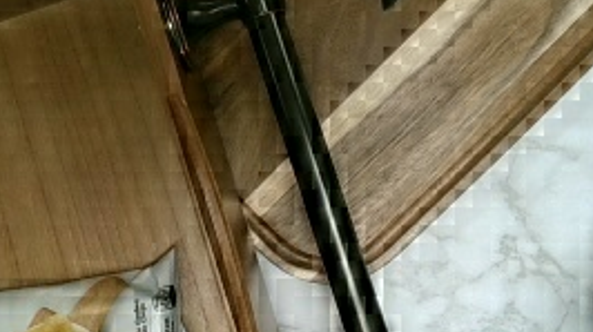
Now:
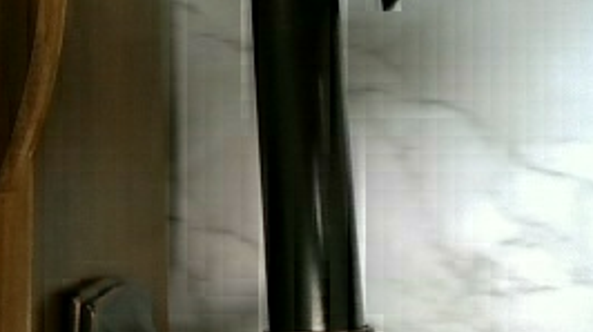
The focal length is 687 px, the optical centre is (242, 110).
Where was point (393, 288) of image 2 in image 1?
out of view
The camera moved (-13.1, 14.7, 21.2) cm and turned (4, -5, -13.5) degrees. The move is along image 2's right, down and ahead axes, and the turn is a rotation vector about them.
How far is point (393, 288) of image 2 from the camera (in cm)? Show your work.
Match in image 1: out of view, so can't triangulate
Estimated depth ≈ 22.5 cm
